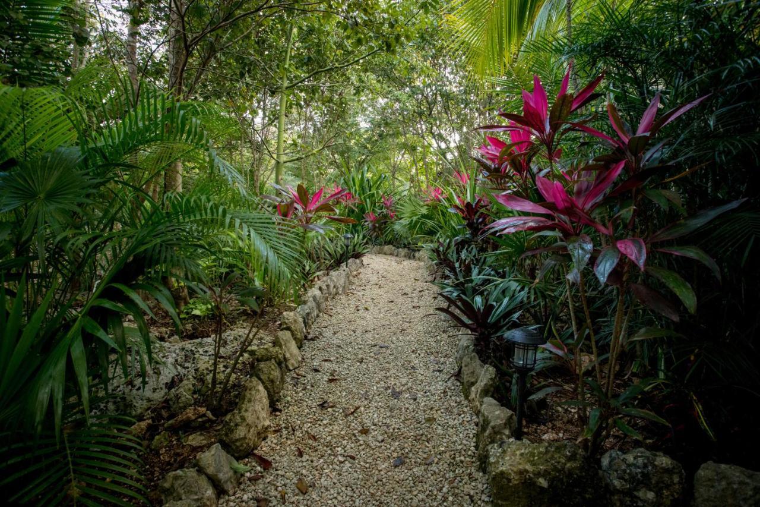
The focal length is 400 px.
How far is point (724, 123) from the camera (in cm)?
120.5
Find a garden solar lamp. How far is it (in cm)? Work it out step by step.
Pixel: (523, 362)
Edges: (518, 438), (526, 326)
Size in the image = sqrt((526 - 518)^2 + (438 - 326)^2) = 112 px
Actual size ≈ 40.7 cm
Distance = focal length * actual size / size in the image = 400 * 40.7 / 112 = 145.4 cm
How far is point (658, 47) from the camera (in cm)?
139.4
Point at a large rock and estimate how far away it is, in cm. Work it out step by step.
Pixel: (542, 475)
Edges: (486, 469), (602, 482)
Size in the image = sqrt((602 - 486)^2 + (482 - 469)^2) = 117 px
Actual size ≈ 37.9 cm
Distance = focal length * actual size / size in the image = 400 * 37.9 / 117 = 129.6 cm
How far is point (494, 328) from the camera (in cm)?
206.5
